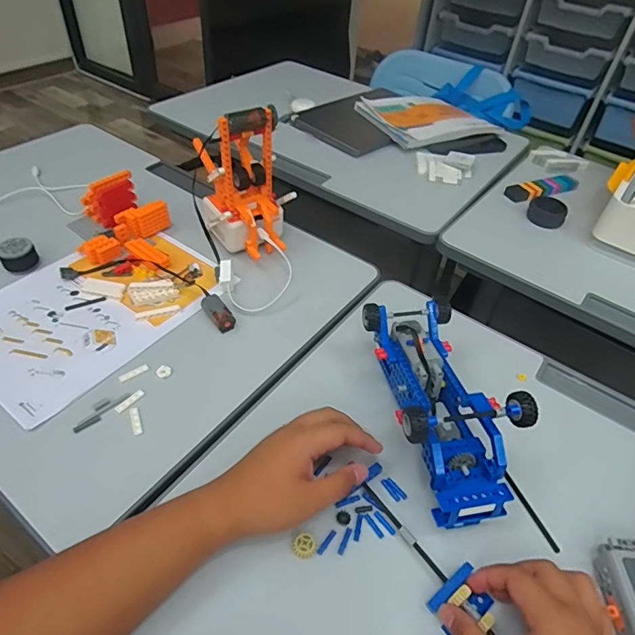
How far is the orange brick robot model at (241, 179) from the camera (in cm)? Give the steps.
Edges: (224, 114), (258, 259)
Real size ≈ 19.5 cm
Apparent size = √((258 − 224)² + (259 − 114)²) = 149 px
Focal length ≈ 470 px
Depth = focal length × real size / apparent size = 470 × 19.5 / 149 = 61.5 cm
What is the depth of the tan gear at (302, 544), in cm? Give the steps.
Edges: (304, 532), (304, 559)
Real size ≈ 2.3 cm
Apparent size = 559 − 532 = 27 px
Depth = focal length × real size / apparent size = 470 × 2.3 / 27 = 40.0 cm
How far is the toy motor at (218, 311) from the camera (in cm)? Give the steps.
Edges: (205, 296), (232, 329)
Real size ≈ 5.2 cm
Apparent size = √((232 − 205)² + (329 − 296)²) = 43 px
Depth = focal length × real size / apparent size = 470 × 5.2 / 43 = 56.8 cm
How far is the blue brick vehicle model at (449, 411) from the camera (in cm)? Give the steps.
Edges: (365, 304), (558, 552)
Real size ≈ 29.7 cm
Apparent size = √((558 − 365)² + (552 − 304)²) = 314 px
Depth = focal length × real size / apparent size = 470 × 29.7 / 314 = 44.5 cm
